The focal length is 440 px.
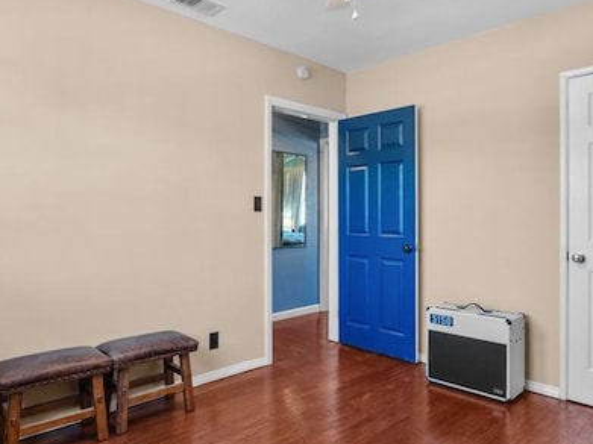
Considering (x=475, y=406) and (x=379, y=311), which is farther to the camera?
(x=379, y=311)

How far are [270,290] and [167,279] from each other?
0.89m

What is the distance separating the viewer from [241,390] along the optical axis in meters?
3.08

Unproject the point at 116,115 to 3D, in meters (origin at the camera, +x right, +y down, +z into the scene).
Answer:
(-1.12, -0.66, 2.76)

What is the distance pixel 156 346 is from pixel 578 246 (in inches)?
106

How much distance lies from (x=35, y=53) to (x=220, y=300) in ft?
6.37

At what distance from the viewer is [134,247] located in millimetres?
2857

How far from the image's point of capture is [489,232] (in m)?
3.25

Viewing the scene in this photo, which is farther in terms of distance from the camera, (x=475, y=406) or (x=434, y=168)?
(x=434, y=168)

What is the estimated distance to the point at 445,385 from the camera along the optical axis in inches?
124

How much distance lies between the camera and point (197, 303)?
3.18 meters

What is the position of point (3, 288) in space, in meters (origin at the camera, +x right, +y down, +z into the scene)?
(-1.55, 0.35, 2.37)

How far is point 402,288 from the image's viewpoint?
371cm

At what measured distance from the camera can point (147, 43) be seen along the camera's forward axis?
2.90 m

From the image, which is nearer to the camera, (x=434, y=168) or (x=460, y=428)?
(x=460, y=428)

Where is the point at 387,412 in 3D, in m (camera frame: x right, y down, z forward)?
(0.56, 1.17, 2.72)

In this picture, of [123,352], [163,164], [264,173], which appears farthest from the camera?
[264,173]

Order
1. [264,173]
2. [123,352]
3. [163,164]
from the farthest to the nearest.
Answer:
1. [264,173]
2. [163,164]
3. [123,352]

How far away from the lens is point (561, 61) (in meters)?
2.87

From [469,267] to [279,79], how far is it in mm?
2125

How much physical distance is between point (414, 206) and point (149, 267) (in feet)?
6.90

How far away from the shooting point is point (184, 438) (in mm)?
2411

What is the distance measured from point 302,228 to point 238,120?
2.37 m
